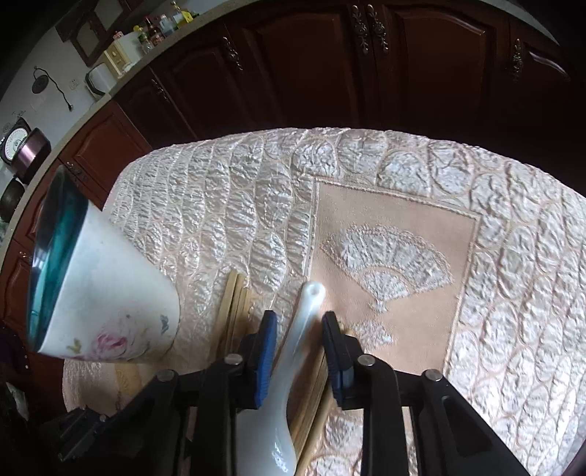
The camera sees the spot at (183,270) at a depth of 18 cm.
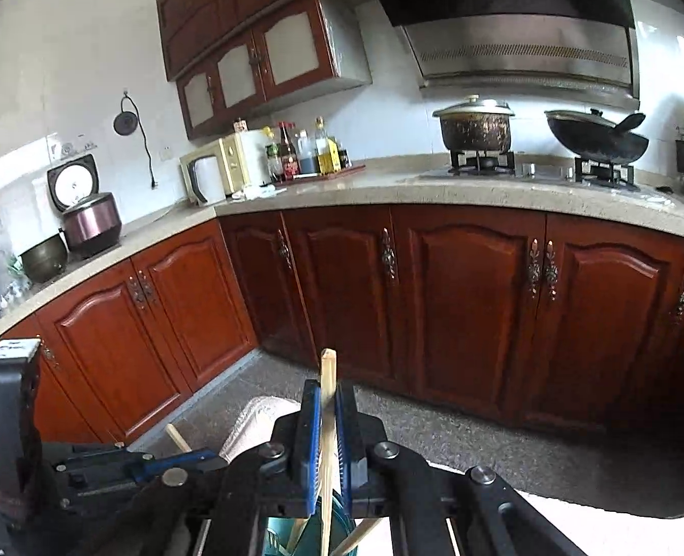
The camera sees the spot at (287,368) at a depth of 143 cm.
